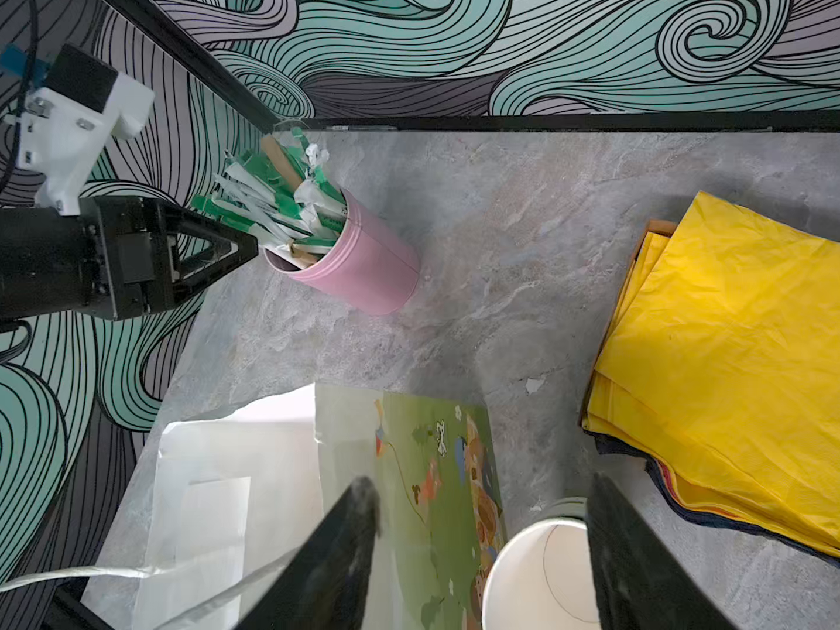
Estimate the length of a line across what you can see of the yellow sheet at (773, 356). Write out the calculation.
True size ≈ 23.1 cm
Edges: (718, 510), (817, 238)
Size in the image = √((817 - 718)² + (510 - 238)²) = 289 px
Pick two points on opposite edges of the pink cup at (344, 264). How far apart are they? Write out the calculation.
True size ≈ 9.6 cm
Edges: (322, 291), (381, 222)
Size in the image = √((381 - 322)² + (291 - 222)²) = 91 px
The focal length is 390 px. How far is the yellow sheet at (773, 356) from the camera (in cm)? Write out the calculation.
Distance = focal length × true size / size in the image = 390 × 23.1 / 289 = 31.2 cm
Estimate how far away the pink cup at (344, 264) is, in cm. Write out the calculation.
Distance = focal length × true size / size in the image = 390 × 9.6 / 91 = 41.1 cm
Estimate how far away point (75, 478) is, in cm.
54.9
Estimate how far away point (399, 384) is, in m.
0.480
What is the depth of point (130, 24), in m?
0.563
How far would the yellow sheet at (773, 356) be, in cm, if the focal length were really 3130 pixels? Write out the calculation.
Distance = focal length × true size / size in the image = 3130 × 23.1 / 289 = 250.2 cm
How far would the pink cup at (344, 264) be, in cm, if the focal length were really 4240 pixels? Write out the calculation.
Distance = focal length × true size / size in the image = 4240 × 9.6 / 91 = 447.3 cm
